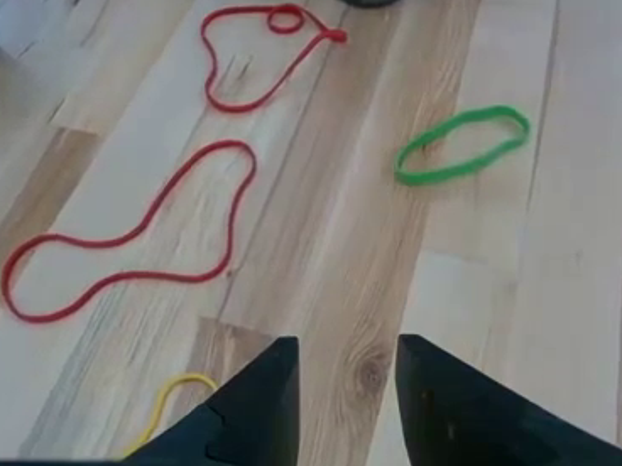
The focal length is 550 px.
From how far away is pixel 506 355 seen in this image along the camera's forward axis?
22.1 cm

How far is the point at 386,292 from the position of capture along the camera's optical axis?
23.9 cm

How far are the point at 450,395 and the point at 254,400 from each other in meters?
0.028

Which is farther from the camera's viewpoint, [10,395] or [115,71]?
[115,71]

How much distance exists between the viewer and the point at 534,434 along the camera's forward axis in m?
0.065

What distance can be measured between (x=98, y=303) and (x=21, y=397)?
0.163 feet

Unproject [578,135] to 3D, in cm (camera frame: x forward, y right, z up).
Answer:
(28.2, 13.6, 4.9)

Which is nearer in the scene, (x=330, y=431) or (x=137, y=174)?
(x=330, y=431)

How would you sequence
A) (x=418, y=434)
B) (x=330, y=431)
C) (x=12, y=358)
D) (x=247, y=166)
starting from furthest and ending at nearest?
(x=247, y=166)
(x=12, y=358)
(x=330, y=431)
(x=418, y=434)

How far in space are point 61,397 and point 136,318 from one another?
4.4 centimetres

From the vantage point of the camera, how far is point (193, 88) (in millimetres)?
315

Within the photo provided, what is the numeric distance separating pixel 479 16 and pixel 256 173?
0.173 metres

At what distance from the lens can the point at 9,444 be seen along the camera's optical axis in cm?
21.0

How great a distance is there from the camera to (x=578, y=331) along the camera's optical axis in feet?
0.738

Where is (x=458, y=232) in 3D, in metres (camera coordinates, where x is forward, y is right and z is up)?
(0.254, 0.068, 0.000)

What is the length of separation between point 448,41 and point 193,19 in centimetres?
15.7

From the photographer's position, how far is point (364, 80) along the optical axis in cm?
31.1

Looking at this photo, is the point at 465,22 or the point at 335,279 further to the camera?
the point at 465,22

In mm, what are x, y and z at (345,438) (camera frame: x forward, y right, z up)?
(206, 13, -79)

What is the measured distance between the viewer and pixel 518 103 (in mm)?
296

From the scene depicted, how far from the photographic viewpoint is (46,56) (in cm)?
33.7

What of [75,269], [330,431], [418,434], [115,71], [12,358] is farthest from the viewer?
[115,71]

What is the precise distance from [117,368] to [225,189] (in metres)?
0.100
